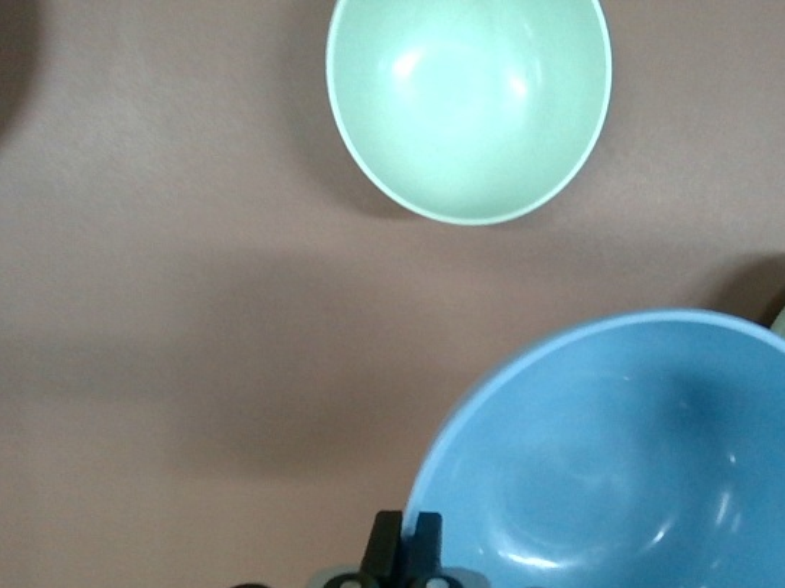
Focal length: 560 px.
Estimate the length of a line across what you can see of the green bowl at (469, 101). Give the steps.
Physical size ≈ 13.1 cm
Edge pixels: (333, 111), (605, 111)
Size in pixels = 605 - 333 = 272 px
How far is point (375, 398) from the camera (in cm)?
35.2
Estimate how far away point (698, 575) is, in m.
0.183
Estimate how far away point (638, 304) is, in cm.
36.3
